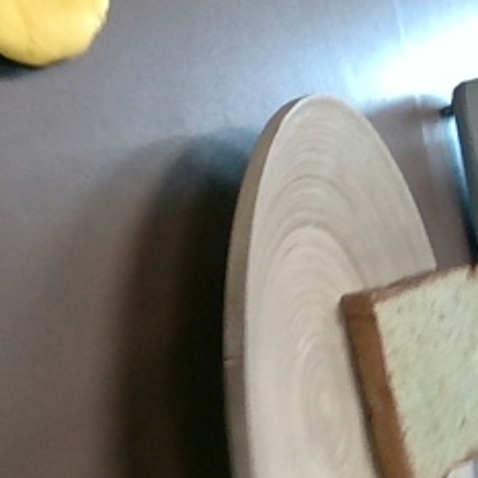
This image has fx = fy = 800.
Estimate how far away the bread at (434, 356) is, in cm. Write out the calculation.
Real size: about 11.0 cm
Edge pixels: (417, 275), (457, 463)
Size in the image = sqrt((457 - 417)^2 + (463 - 275)^2) = 192 px
Distance from the camera = focal length * real size / size in the image = 800 * 11.0 / 192 = 45.8 cm
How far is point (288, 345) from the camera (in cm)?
35.5
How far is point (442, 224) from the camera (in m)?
0.74
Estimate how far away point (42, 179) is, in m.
0.26
